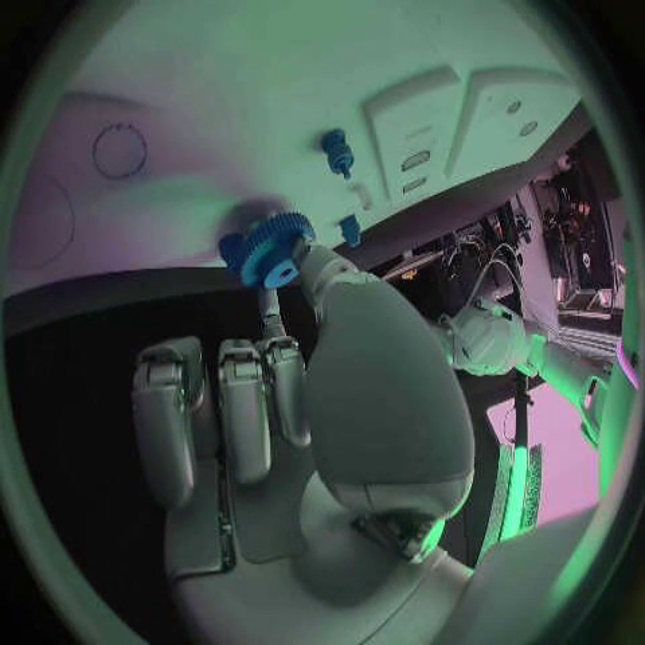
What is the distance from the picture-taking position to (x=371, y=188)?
14.3 cm

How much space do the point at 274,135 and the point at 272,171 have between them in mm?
23

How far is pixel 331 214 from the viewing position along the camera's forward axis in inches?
6.61

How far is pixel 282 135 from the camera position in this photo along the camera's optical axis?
70 millimetres

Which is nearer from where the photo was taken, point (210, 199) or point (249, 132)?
point (249, 132)

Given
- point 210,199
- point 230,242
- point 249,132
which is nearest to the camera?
point 249,132

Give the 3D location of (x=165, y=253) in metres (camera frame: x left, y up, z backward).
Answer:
(0.117, 0.042, -0.107)

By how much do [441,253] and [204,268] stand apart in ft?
5.430

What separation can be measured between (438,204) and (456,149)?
0.154 m

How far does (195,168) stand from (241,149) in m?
0.024

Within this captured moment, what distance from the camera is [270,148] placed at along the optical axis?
0.075 meters

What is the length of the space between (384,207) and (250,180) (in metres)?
0.162

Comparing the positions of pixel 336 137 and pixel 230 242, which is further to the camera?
pixel 230 242

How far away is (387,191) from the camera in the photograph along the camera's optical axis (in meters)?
0.146

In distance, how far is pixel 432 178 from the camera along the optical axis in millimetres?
137

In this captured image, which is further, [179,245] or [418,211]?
[418,211]

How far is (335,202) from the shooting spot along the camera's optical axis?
0.149 metres

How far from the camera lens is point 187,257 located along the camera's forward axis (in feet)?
0.417

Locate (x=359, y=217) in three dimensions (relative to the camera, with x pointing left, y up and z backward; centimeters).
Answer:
(-4.9, 9.8, -19.5)

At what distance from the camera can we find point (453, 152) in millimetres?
101

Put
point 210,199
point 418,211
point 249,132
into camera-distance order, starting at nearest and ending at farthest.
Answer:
1. point 249,132
2. point 210,199
3. point 418,211

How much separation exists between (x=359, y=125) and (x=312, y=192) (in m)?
0.057

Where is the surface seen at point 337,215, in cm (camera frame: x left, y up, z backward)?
(-2.1, 8.8, -17.5)
